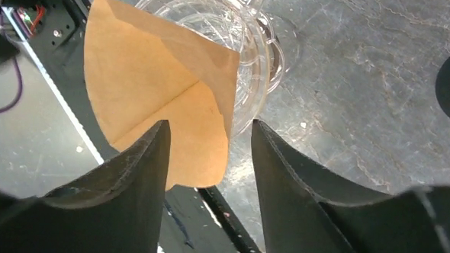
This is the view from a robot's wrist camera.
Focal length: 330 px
How far left or right of the fingertips is the brown paper coffee filter seen at column 160, row 73 in meters?
left: 0.033
Robot, how far forward along the approach axis is the brown paper coffee filter seen at column 160, row 73 from your fingertips in meters? Number only.
0.065
